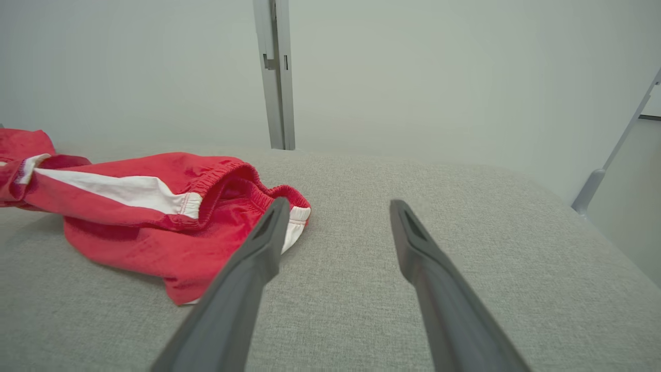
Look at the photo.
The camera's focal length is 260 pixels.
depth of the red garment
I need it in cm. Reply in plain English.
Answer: 22.7 centimetres or so.
